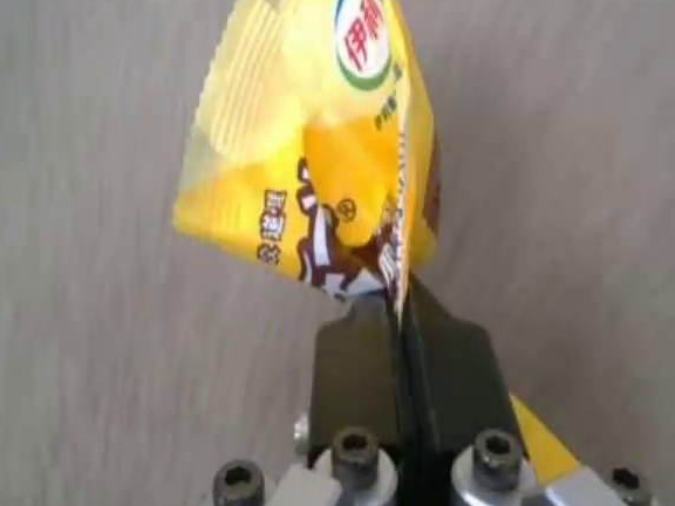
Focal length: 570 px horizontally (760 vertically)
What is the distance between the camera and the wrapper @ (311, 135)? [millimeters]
Somewhere near 131 millimeters.
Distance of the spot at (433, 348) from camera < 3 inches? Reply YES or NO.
NO
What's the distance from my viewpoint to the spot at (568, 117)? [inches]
It's 6.1 inches away.
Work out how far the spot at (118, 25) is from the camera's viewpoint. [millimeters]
Estimated at 193 millimeters.
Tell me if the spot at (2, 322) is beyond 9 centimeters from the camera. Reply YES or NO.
YES
